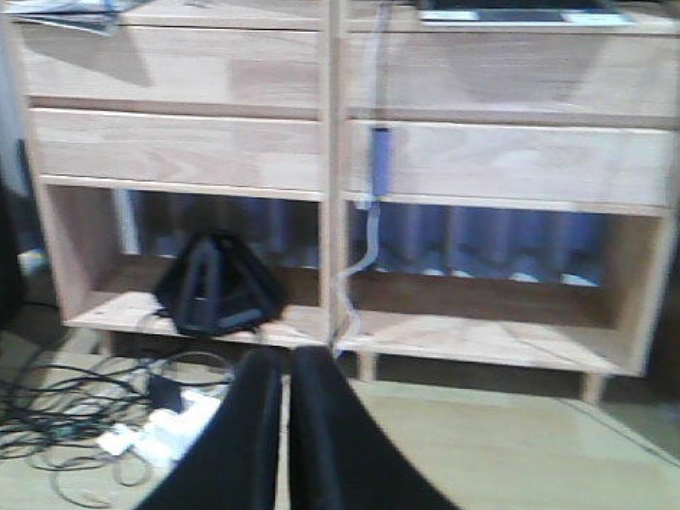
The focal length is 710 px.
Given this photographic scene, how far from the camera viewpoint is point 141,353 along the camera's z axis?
1592 millimetres

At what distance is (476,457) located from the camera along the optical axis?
4.435 ft

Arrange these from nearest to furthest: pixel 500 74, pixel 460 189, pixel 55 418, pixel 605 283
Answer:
pixel 500 74, pixel 460 189, pixel 55 418, pixel 605 283

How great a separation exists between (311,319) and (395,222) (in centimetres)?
31.8

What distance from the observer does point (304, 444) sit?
91mm

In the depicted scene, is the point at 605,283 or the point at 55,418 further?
the point at 605,283

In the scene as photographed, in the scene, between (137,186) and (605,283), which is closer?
(137,186)

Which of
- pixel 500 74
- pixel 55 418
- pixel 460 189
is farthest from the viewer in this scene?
pixel 55 418

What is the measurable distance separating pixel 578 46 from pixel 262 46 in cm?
47.5

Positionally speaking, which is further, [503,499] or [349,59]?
[503,499]

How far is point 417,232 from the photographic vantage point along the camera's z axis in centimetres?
165.0

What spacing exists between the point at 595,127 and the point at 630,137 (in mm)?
55

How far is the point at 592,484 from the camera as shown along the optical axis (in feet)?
4.28

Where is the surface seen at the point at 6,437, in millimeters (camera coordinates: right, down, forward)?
(-654, 358, 1382)

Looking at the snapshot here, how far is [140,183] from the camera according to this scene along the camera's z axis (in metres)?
1.30

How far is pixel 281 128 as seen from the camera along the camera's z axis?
3.945 ft

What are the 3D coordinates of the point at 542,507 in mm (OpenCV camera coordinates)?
(337, 423, 1257)

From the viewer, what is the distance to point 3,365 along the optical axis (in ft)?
5.07

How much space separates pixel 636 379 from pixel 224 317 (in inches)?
34.18

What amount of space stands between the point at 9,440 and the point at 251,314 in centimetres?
52.7

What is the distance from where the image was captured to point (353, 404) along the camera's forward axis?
3.82 inches

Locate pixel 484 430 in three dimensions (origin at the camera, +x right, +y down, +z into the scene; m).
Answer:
(0.275, 0.334, 1.412)

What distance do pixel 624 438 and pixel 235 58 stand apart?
99.6 centimetres
